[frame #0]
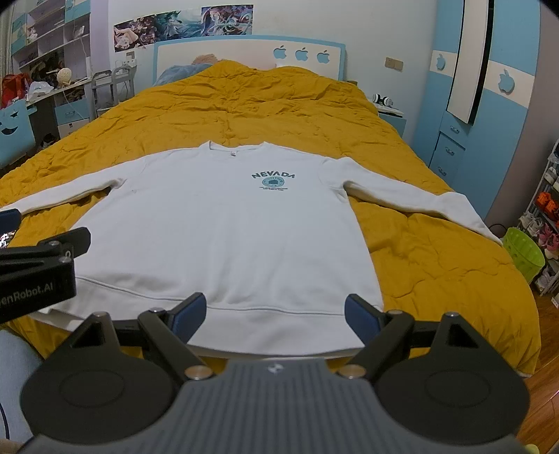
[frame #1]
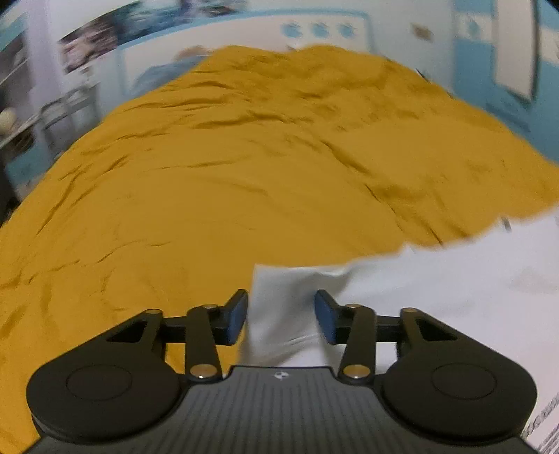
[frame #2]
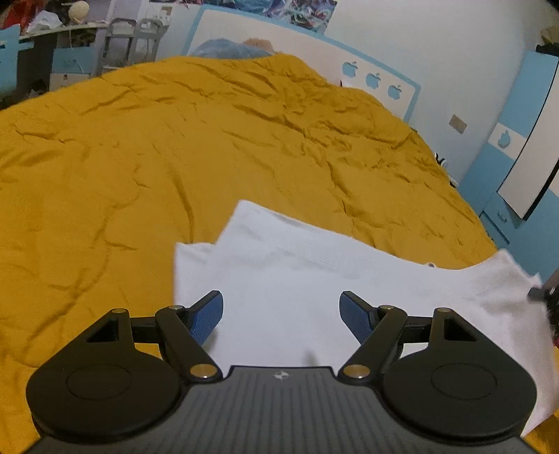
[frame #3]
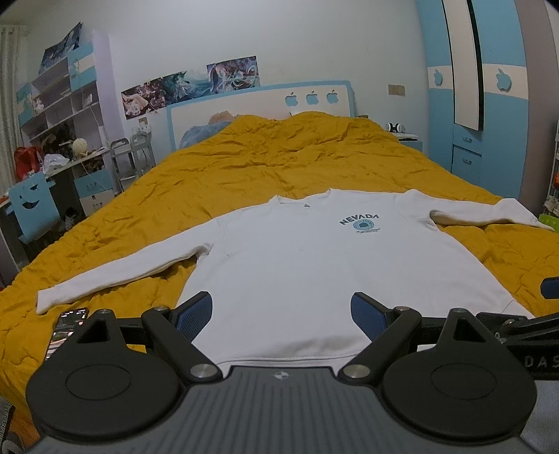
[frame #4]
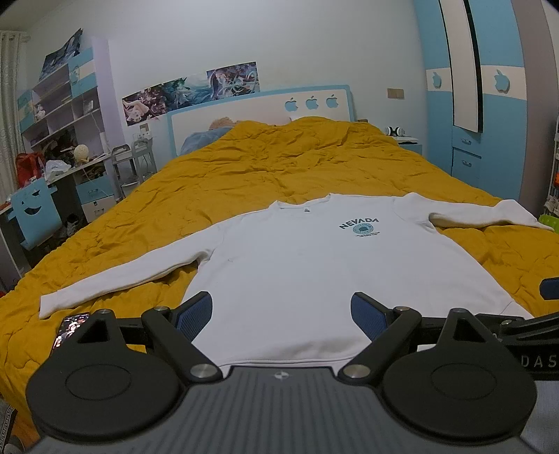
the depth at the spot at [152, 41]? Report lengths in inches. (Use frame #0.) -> 60.5 inches.
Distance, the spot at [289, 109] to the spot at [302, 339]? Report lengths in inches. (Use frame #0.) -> 43.2 inches.
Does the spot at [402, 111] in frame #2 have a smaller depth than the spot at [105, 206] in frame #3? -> No.
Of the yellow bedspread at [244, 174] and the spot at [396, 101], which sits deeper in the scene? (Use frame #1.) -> The spot at [396, 101].
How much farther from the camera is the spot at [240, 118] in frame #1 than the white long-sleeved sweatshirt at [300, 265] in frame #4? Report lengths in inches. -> 9.1 inches.
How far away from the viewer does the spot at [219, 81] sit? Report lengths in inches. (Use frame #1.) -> 34.6 inches.
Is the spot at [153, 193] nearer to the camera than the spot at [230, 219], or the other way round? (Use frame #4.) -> The spot at [230, 219].
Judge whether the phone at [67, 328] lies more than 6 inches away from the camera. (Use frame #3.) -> Yes.
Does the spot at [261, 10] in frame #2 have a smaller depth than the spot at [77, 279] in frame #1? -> No.
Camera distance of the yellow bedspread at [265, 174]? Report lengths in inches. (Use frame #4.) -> 43.1 inches.
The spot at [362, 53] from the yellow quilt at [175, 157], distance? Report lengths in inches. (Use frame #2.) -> 59.4 inches.
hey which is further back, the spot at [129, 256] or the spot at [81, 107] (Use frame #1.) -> The spot at [81, 107].
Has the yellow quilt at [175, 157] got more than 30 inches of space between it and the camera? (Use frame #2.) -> No.
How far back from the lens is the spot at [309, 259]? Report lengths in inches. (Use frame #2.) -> 10.8 inches.
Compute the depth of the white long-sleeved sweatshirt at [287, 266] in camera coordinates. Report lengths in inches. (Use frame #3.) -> 15.9 inches.
